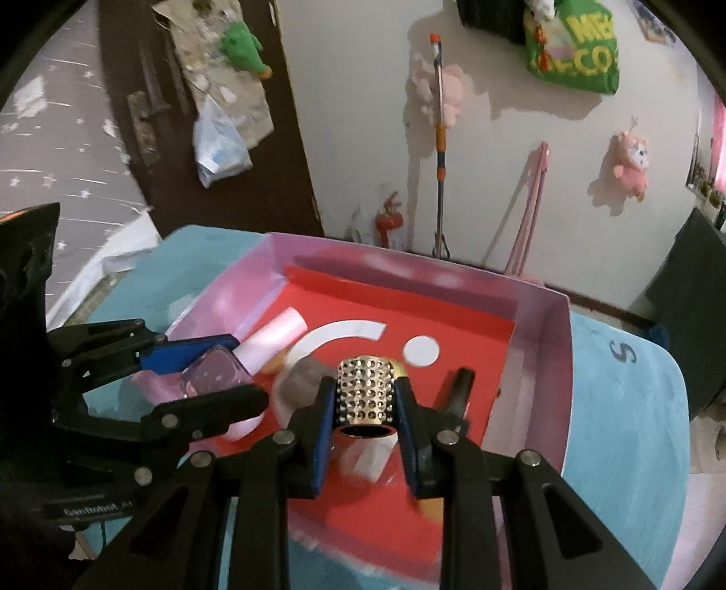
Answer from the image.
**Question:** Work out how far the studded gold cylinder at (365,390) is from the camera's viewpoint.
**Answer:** 106 mm

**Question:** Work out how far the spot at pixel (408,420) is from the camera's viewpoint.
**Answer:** 88 mm

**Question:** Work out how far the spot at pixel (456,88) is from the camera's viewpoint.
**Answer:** 661 mm

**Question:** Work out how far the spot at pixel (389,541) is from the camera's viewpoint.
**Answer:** 146 mm

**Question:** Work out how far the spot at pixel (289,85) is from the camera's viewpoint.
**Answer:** 906 mm

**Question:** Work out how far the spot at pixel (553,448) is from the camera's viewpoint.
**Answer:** 129 mm

